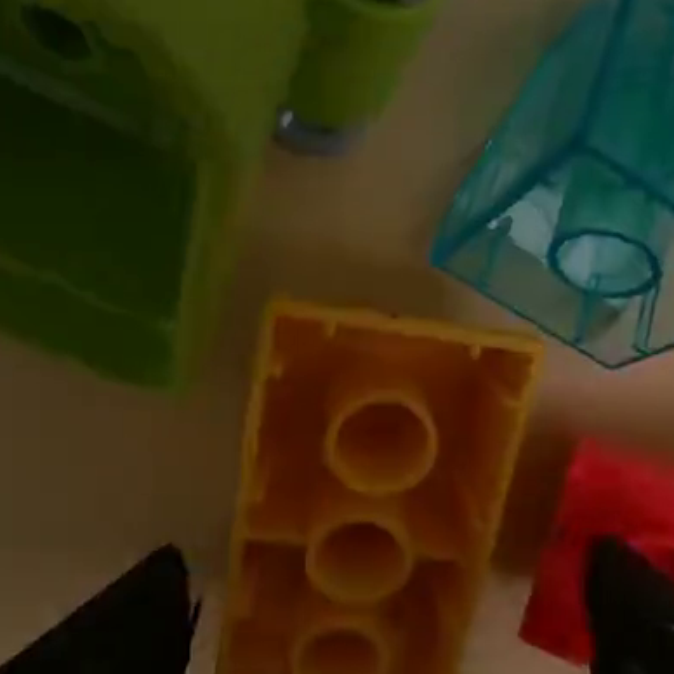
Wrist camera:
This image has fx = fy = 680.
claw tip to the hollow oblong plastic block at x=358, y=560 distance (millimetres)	14
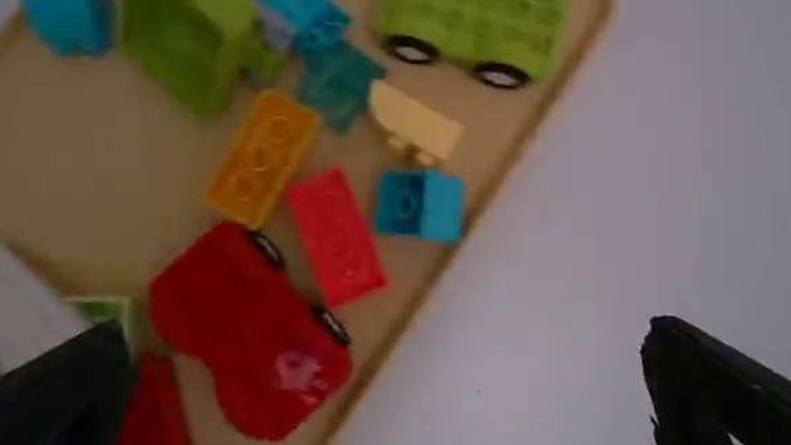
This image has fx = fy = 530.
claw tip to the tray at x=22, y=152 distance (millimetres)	271
